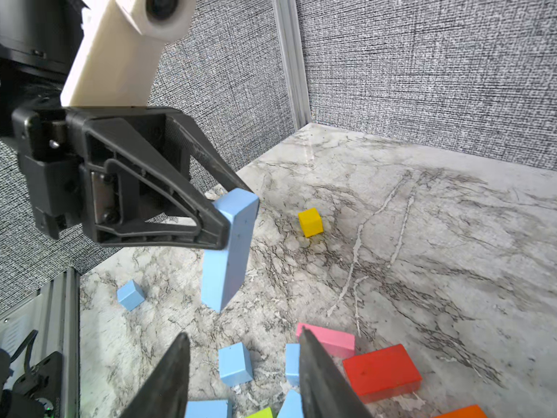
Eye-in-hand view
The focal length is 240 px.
<question>In the camera's frame, what displacement brings the yellow cube @ [309, 217] to where the blue cube @ [233, 356] is? Give left/right, up/down and forward/back. [cm] Positive means right and up and forward. Return JSON.</question>
<answer>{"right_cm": -12.3, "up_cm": -14.8, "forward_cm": -12.5}</answer>
<question>From this view, does the blue cube @ [233, 356] appear narrower than 5.3 cm? Return JSON.</question>
<answer>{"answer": true}</answer>
